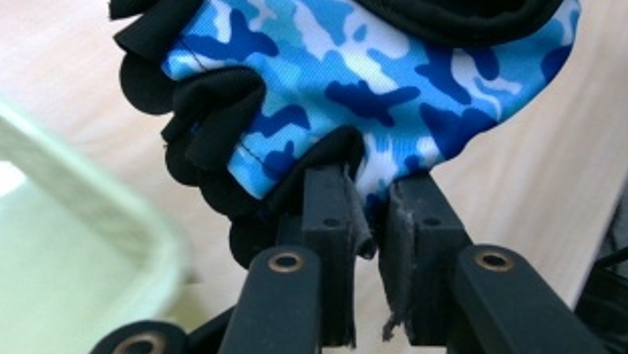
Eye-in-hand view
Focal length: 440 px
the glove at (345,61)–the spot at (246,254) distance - 48 mm
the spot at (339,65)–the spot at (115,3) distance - 47 mm
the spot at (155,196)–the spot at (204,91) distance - 152 mm
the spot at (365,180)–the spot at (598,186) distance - 178 mm
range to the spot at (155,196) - 228 mm
